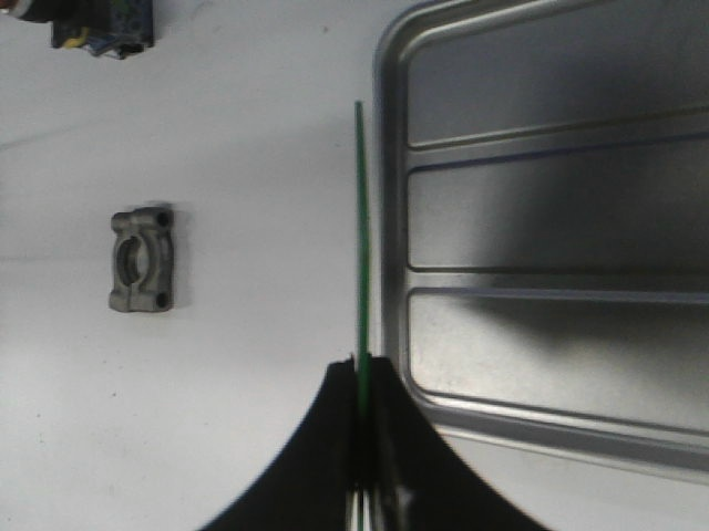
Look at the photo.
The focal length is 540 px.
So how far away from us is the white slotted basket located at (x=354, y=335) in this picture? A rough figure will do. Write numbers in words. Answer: White slotted basket not visible.
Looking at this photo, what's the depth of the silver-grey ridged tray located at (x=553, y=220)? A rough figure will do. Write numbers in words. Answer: Seven inches.
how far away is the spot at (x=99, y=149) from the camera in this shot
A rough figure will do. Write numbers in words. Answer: Twelve inches.
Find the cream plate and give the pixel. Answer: Not found.
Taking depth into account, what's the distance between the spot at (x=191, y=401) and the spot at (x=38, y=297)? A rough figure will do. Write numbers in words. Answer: Six inches.
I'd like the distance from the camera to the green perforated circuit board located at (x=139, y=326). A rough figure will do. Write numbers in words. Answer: Not visible.
